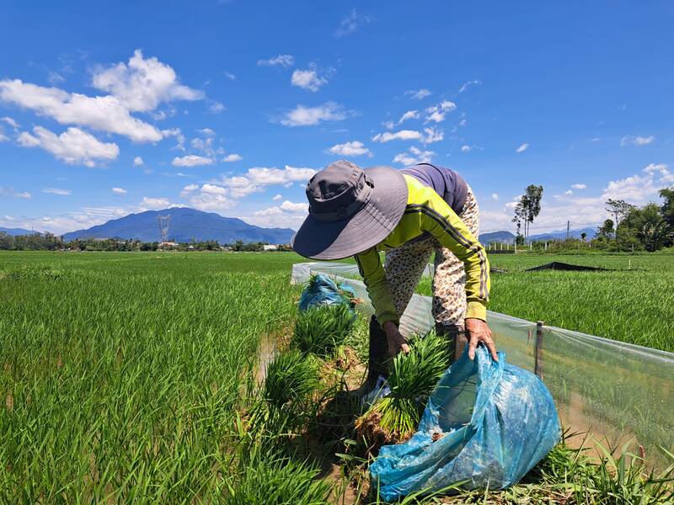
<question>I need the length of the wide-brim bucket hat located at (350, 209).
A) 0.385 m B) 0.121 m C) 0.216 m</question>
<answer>A</answer>
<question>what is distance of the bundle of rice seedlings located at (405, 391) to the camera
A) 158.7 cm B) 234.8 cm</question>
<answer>A</answer>
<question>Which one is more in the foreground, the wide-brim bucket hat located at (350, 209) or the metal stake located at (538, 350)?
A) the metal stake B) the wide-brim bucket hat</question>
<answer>B</answer>
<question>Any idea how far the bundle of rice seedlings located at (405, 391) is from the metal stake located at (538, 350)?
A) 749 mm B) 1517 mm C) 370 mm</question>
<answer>A</answer>
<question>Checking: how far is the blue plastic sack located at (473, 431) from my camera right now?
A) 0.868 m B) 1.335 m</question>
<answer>B</answer>
